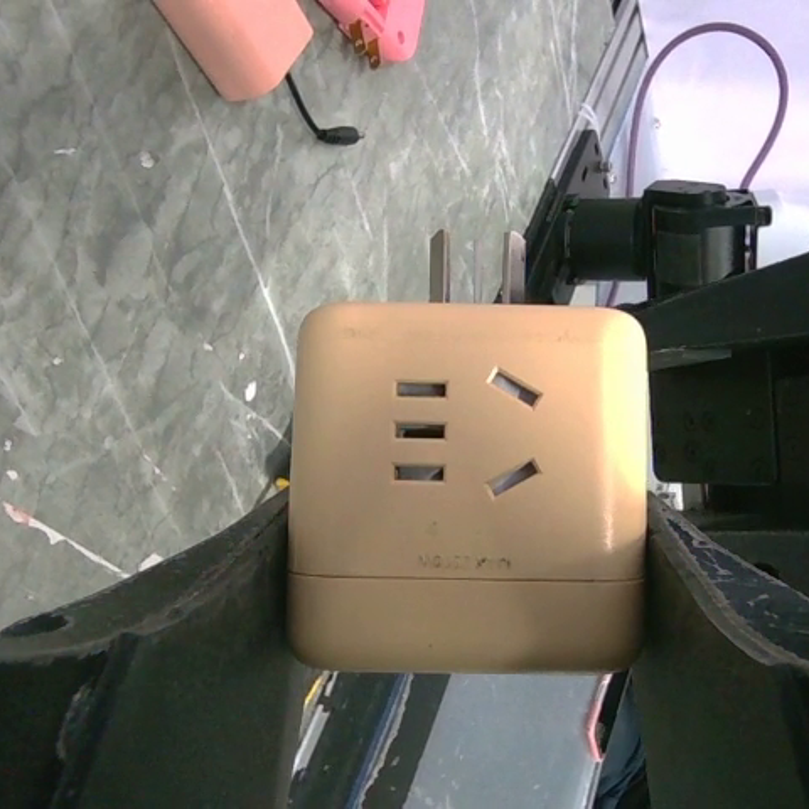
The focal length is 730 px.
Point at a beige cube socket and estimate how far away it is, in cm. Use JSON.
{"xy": [471, 439], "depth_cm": 11.1}
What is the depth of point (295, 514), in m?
0.112
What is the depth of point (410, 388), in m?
0.113
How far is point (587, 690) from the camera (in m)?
0.750
